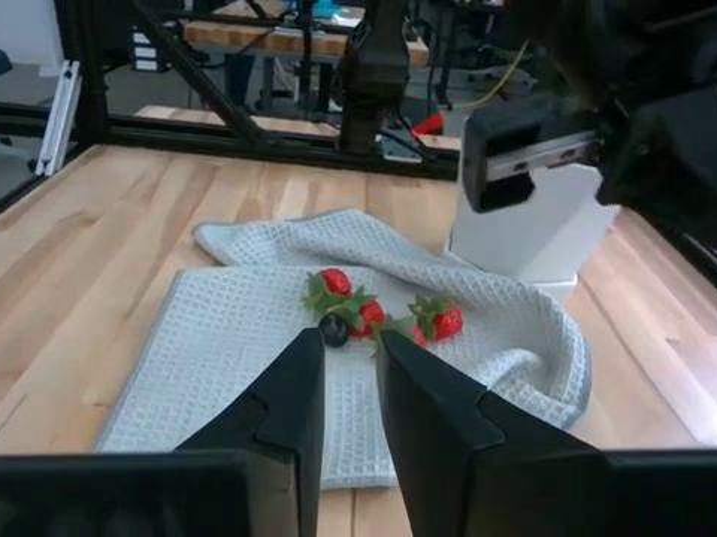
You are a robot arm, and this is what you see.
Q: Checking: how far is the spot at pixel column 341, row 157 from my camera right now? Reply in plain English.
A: The depth is 25.5 in.
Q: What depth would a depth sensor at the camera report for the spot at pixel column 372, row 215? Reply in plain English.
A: Roughly 21.9 in.
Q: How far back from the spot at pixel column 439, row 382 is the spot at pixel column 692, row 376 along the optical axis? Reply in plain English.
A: Roughly 12.5 in farther from the camera.
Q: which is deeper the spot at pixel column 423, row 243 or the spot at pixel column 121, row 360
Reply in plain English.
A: The spot at pixel column 423, row 243 is further.
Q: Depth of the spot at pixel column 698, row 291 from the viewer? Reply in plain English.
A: 19.7 in.
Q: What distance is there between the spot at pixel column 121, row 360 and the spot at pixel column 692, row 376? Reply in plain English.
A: Best guess: 16.9 in.
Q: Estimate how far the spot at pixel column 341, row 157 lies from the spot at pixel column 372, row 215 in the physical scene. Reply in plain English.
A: 5.2 in or so.
